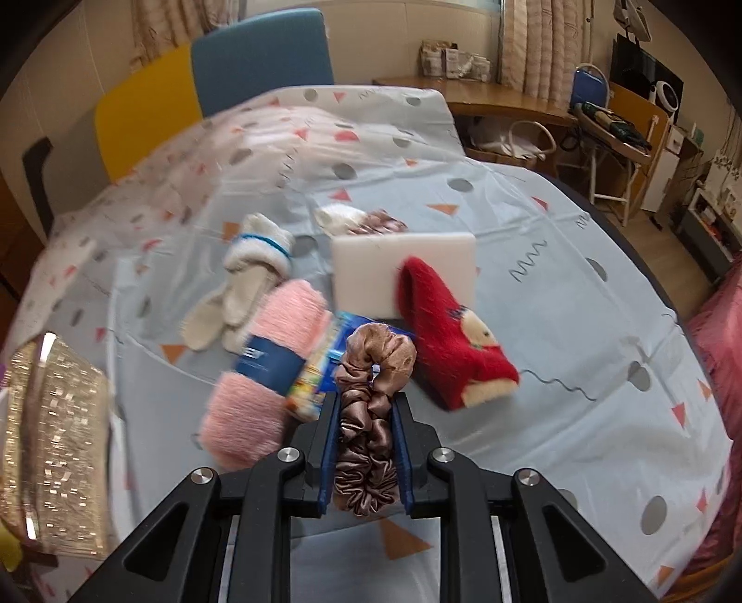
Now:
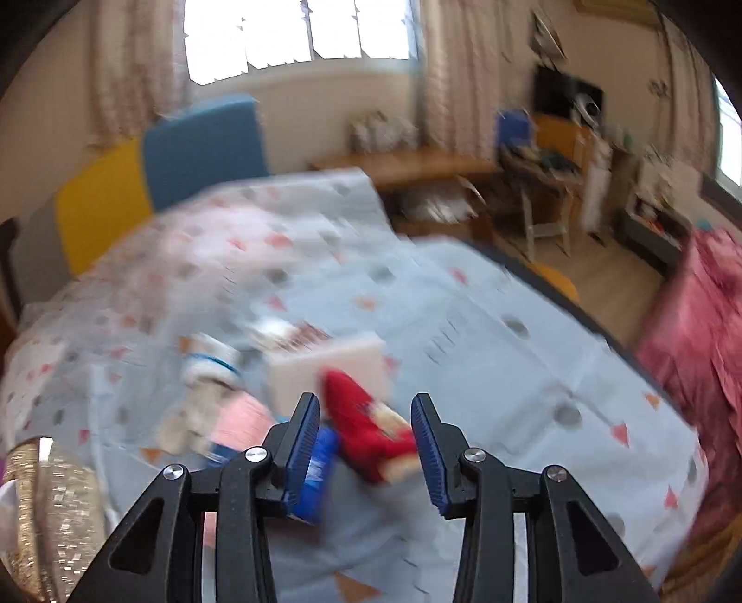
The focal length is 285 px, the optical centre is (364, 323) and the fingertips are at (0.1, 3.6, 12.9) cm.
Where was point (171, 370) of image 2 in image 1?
[210, 256]
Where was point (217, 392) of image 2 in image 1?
[263, 277]
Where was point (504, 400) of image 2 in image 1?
[586, 340]
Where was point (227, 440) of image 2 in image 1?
[269, 332]
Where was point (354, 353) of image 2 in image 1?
[443, 244]
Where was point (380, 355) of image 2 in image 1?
[472, 254]
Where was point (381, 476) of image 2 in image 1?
[461, 399]
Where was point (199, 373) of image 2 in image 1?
[244, 253]
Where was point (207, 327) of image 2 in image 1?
[259, 209]
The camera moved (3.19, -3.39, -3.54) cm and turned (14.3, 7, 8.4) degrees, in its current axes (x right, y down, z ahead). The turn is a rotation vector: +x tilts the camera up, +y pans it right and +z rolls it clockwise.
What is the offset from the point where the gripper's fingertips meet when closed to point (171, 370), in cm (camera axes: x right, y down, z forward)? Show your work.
Same point in image 1: (210, 256)
Lens distortion: too large to triangulate
Depth ~ 26.9 cm
Right of the camera ~ -22.0 cm
Down from the camera ~ 5.3 cm
Offset = (right, down, depth) - fingertips = (-22.0, 5.3, 26.9) - (0.1, 3.6, 12.9) = (-22.1, 1.7, 14.0) cm
Between the fingers? no
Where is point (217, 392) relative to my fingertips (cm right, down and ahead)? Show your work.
Same point in image 1: (263, 277)
Lens distortion: too large to triangulate
Depth ~ 22.6 cm
Right of the camera ~ -13.2 cm
Down from the camera ~ 6.2 cm
Offset = (right, down, depth) - fingertips = (-13.2, 6.2, 22.6) - (0.1, 3.6, 12.9) = (-13.3, 2.6, 9.7) cm
Between the fingers? no
